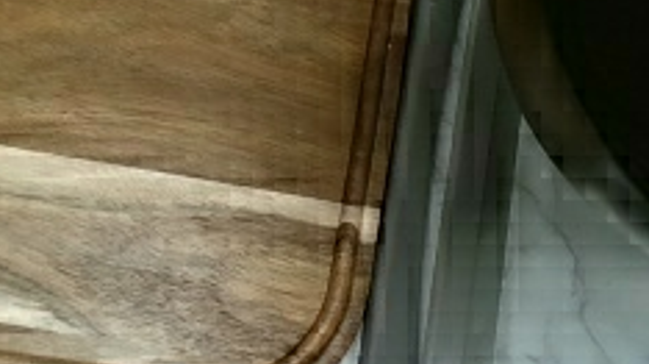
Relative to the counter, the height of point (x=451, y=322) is 1.7 centimetres.
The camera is 34.7 centimetres above the counter.
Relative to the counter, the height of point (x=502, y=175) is 0.0 centimetres.
